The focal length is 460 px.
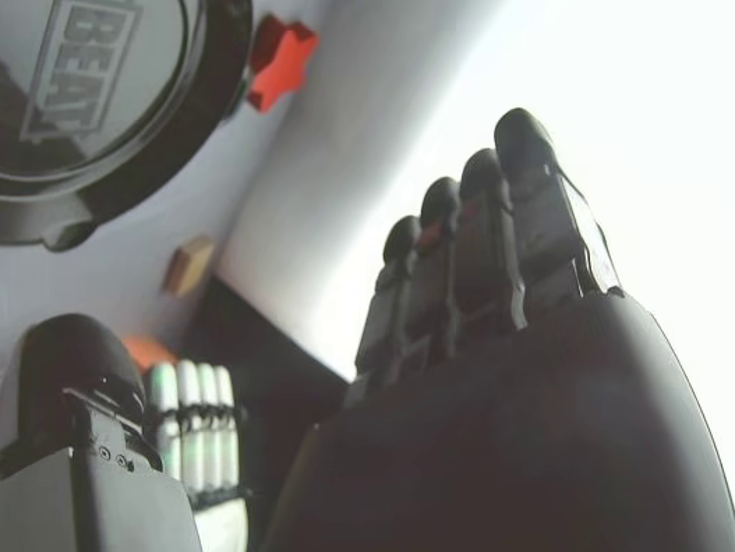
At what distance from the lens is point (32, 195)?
0.709 ft

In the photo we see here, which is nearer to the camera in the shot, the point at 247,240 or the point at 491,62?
the point at 491,62

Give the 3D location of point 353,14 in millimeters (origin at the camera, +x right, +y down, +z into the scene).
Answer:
(-9, -180, 327)

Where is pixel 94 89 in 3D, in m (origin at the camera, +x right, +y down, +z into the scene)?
(-0.117, -0.080, 0.207)

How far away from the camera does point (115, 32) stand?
195 mm

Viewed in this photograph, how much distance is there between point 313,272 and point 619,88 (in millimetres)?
295

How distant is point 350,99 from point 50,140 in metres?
0.21

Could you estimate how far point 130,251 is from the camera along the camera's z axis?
0.34m

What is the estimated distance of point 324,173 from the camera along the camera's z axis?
1.304 feet

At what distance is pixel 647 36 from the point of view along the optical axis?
0.28 meters

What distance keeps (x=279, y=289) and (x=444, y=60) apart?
27.2 cm

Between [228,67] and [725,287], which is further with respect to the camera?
[725,287]

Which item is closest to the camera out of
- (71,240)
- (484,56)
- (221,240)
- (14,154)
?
(14,154)

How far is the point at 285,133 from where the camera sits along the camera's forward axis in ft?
1.29

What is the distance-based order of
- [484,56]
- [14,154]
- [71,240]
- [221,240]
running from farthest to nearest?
1. [221,240]
2. [484,56]
3. [71,240]
4. [14,154]

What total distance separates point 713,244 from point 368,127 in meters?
0.27

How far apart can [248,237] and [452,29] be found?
0.27m

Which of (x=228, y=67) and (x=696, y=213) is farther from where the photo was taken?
(x=696, y=213)

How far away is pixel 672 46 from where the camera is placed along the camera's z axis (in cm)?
27.4

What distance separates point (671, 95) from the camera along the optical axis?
28.6 centimetres

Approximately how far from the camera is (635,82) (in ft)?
0.95

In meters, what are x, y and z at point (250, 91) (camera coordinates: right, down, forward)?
(-0.071, -0.113, 0.292)

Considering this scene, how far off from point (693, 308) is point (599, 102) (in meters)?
0.18
